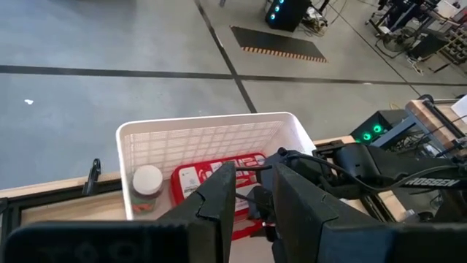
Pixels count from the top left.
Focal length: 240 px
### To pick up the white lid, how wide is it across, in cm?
5.0

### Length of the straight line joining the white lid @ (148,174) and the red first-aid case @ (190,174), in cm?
9.4

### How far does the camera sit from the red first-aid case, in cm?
49.8

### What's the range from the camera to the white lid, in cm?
43.0

